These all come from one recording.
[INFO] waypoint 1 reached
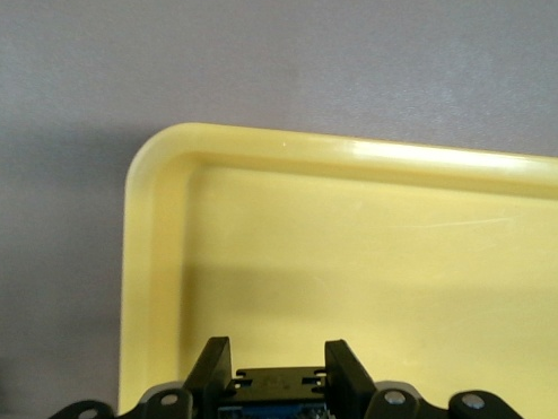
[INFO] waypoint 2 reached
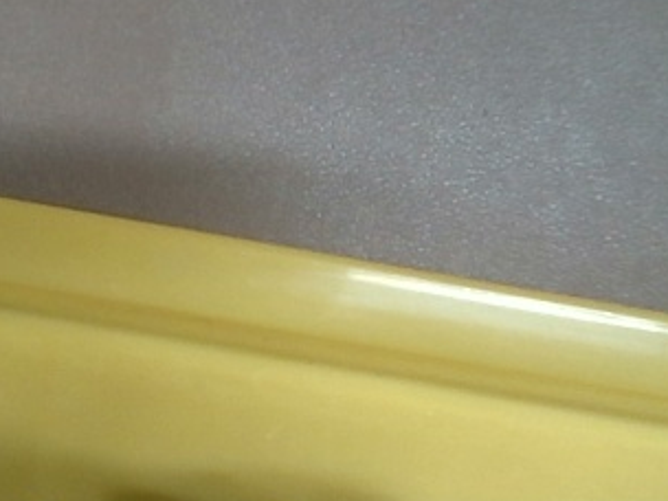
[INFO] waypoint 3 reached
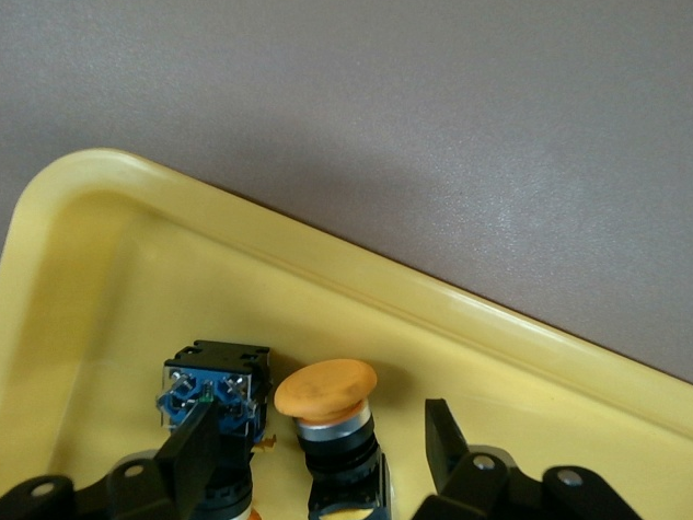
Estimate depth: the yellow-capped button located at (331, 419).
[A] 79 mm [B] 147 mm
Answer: B
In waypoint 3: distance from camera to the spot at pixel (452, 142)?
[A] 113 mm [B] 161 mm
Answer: B
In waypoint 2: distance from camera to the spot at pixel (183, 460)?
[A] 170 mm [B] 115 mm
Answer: A
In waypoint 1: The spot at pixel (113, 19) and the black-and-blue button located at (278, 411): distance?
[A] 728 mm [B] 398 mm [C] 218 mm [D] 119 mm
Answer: C
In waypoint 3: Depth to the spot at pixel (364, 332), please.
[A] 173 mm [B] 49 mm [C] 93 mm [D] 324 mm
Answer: A
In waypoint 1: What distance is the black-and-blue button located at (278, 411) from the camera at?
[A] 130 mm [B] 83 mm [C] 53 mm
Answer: A
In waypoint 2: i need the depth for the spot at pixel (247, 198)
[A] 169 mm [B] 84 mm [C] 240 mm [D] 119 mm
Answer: A
